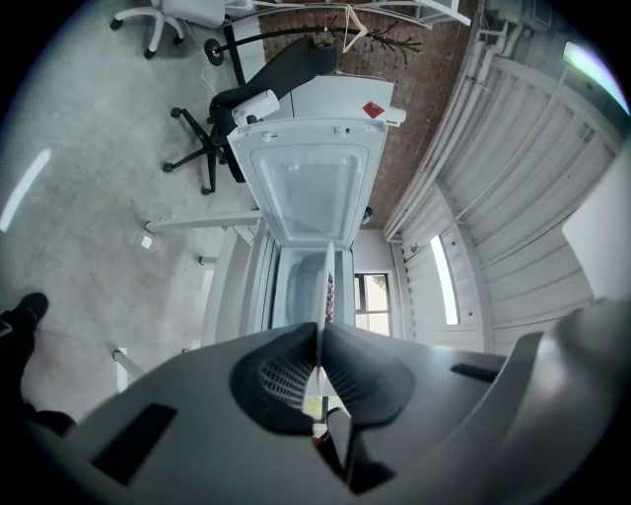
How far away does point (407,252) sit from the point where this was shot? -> ~284.6 cm
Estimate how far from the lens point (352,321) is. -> ~35.4 cm
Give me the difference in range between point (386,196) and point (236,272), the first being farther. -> ~190.5 cm
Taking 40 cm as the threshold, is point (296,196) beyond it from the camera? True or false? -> false
